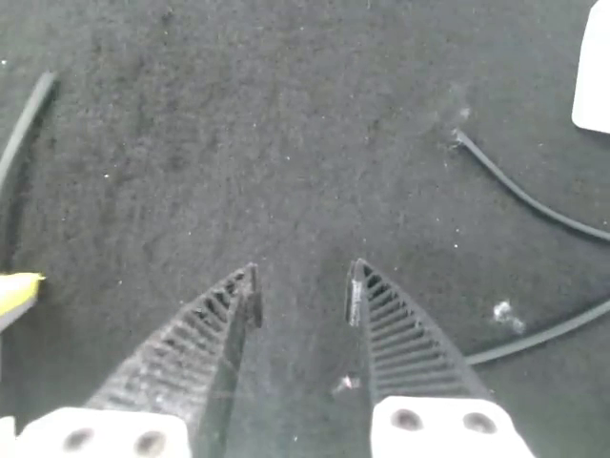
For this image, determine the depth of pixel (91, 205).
16.3 cm.

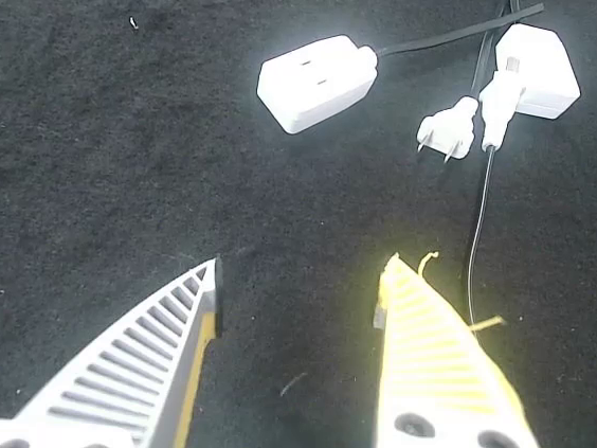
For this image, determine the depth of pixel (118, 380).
8.3 cm.

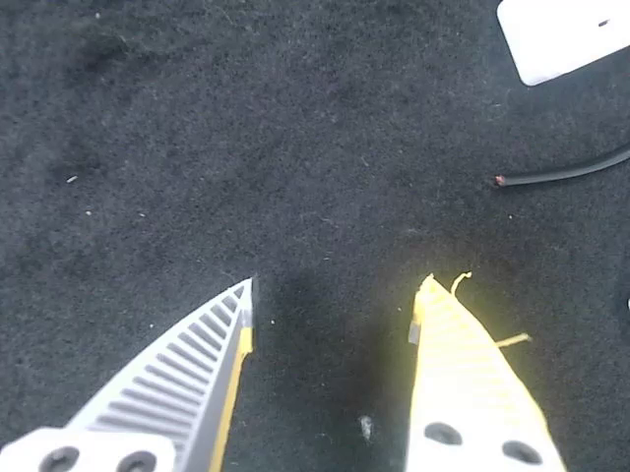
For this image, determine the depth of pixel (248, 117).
13.6 cm.

